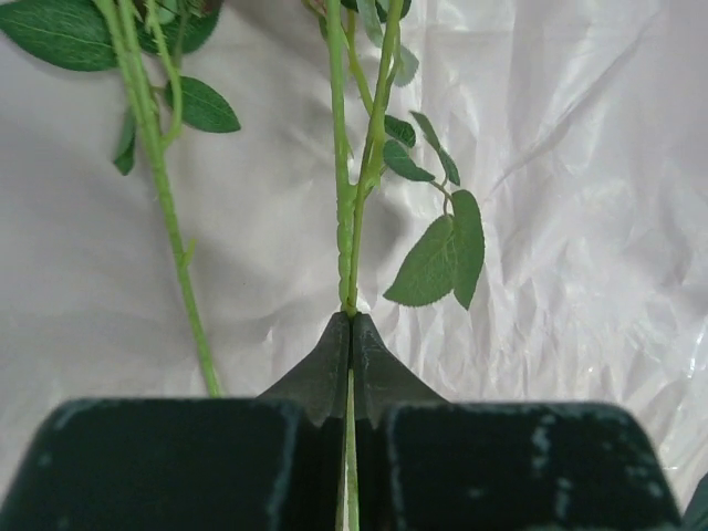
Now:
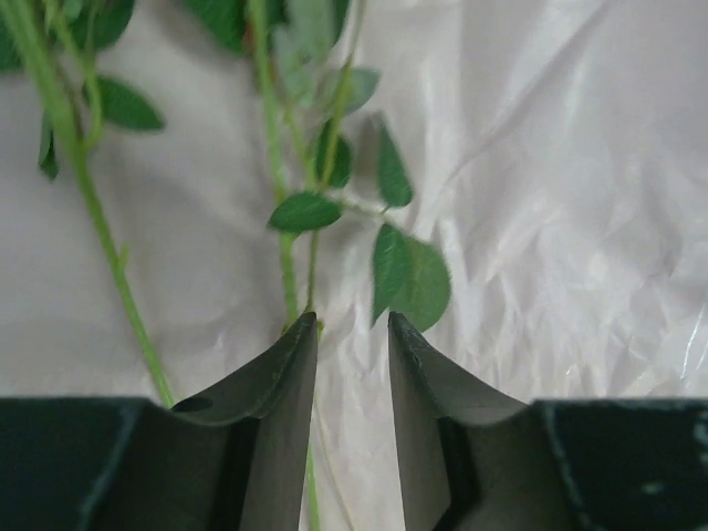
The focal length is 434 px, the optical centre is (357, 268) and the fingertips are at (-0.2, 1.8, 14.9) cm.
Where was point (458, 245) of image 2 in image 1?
[497, 249]
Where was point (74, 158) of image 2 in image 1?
[153, 154]
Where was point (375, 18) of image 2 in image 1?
[436, 47]
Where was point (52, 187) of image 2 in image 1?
[125, 181]
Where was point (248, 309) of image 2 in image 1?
[298, 305]
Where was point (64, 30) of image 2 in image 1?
[160, 34]
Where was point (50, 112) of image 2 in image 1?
[136, 109]
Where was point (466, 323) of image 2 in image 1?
[500, 323]
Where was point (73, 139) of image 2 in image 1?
[154, 135]
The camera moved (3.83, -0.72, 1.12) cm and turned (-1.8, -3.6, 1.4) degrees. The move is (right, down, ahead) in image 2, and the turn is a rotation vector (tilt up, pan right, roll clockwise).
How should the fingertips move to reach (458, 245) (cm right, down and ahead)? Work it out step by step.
Same point in image 1: (497, 249)
Lens distortion: small
Without the rotation = (497, 249) rotated by (1.8, 3.6, -1.4) degrees = (527, 231)
Disparity in x = 527 - 458 = 69 px
Pixels from centre = 527 - 357 = 170 px
Depth = (focal length × move right - pixels from centre × move ahead) / disparity = (434 × 3.83 - 170 × 1.12) / 69 = (1662.22 - 190.4) / 69 = 1471.82 / 69 = 21.3 cm
Right of the camera = (x - centre x) × depth / focal length = (458 - 357) × 21.3 / 434 = 5.0 cm
Down from the camera = (y - centre y) × depth / focal length = (245 - 268) × 21.3 / 434 = -1.1 cm
Offset = (right, down, depth) - fingertips = (5.0, -1.1, 21.3) - (-0.2, 1.8, 14.9) = (5.2, -2.9, 6.4) cm
If I closed now, would that point be between the fingertips? no
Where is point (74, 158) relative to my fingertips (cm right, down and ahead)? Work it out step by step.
Same point in image 1: (153, 154)
Lens distortion: small
Without the rotation = (153, 154) rotated by (1.8, 3.6, -1.4) degrees = (181, 147)
Disparity in x = 181 - 74 = 107 px
Pixels from centre = 181 - 357 = -176 px
Depth = (focal length × move right - pixels from centre × move ahead) / disparity = (434 × 3.83 - (-176) × 1.12) / 107 = (1662.22 - (-197.12)) / 107 = 1859.34 / 107 = 17.4 cm
Right of the camera ≈ -11.5 cm
Down from the camera ≈ -4.5 cm
Offset = (right, down, depth) - fingertips = (-11.5, -4.5, 17.4) - (-0.2, 1.8, 14.9) = (-11.3, -6.3, 2.5) cm
If I closed now, would that point be between the fingertips? no
